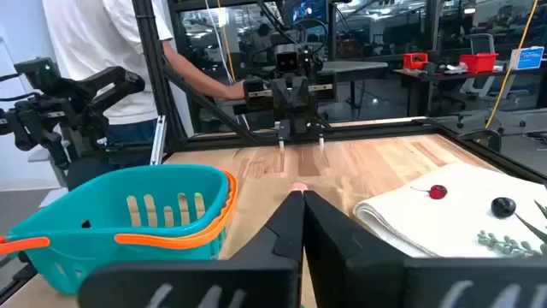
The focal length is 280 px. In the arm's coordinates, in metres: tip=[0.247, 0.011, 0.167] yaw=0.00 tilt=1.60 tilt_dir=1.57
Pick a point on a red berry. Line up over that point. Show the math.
Red berry: at (438, 192)
Where the gripper would land: below the image
Gap right in the image ≈ 0.218 m
Gap up in the image ≈ 0.272 m
Image right, in the arm's axes = (cos(yaw), sin(yaw)) = (cos(0.00), sin(0.00)) = (1.000, 0.000)
Image up, in the arm's axes = (-sin(yaw), cos(yaw)) = (0.000, 1.000)
Move = gap right · image right + gap up · image up = 0.218 · (1.000, 0.000) + 0.272 · (0.000, 1.000) = (0.218, 0.272) m
Goal = tip + move = (0.247, 0.011) + (0.218, 0.272) = (0.465, 0.283) m
Length of the move = √(0.218² + 0.272²) = 0.349 m
Lined up before the move (within 0.02 m)? 0.349 ≥ 0.02, so no
